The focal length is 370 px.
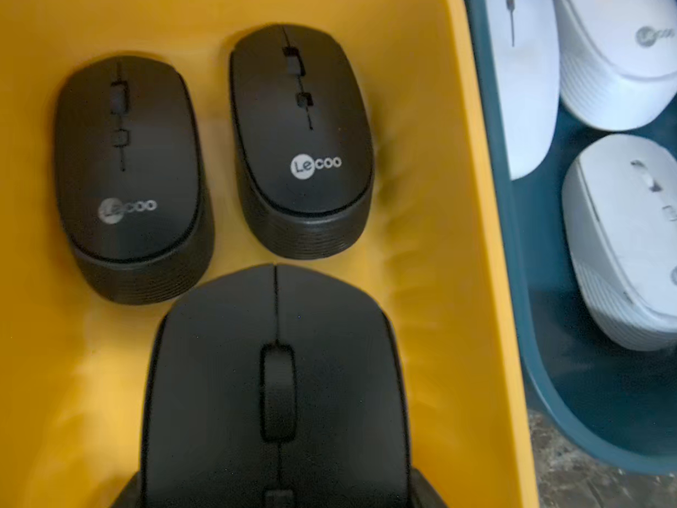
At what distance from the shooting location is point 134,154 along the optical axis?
133 millimetres

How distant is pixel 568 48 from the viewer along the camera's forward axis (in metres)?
0.21

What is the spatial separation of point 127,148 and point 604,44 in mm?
216

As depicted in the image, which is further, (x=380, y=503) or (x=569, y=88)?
(x=569, y=88)

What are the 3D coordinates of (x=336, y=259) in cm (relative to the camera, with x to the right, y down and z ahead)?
(-0.3, 0.3, 17.3)

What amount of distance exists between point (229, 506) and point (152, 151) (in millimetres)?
120

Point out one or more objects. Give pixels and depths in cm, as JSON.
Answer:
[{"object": "matte black oval wireless mouse", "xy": [275, 408], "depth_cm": 6.9}, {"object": "yellow plastic storage bin", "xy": [5, 238], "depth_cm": 10.5}]

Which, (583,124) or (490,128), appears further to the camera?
(583,124)

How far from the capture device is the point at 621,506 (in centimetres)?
20.8

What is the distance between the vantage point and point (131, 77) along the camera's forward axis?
0.14 metres

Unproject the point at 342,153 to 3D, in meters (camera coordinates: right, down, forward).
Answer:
(0.000, -0.037, 0.154)

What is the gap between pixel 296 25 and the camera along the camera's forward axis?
0.550 feet

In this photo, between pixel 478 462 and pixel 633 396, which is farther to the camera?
pixel 633 396

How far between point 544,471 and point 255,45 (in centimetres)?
23.2

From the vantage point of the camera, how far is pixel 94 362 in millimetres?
141

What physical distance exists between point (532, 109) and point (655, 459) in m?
0.14

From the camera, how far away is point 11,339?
0.322 feet

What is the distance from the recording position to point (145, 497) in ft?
0.21
